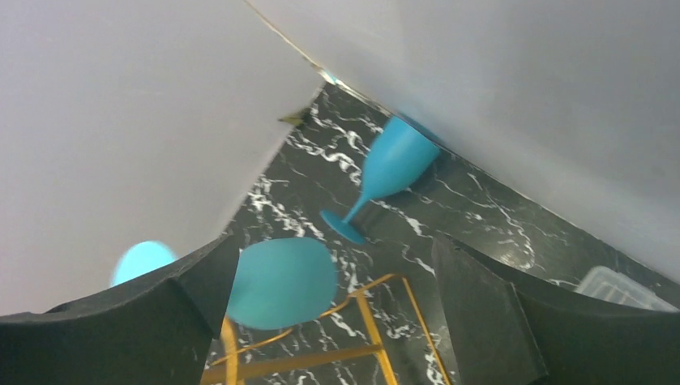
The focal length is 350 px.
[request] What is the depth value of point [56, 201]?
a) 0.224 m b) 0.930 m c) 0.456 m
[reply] c
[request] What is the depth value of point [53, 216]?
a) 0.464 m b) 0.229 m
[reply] a
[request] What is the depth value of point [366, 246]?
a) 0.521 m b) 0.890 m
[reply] a
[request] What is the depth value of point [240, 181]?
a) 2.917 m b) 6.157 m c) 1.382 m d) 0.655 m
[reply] d
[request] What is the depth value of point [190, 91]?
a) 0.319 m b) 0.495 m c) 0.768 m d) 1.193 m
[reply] b
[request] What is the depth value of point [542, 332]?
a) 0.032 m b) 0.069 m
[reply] b
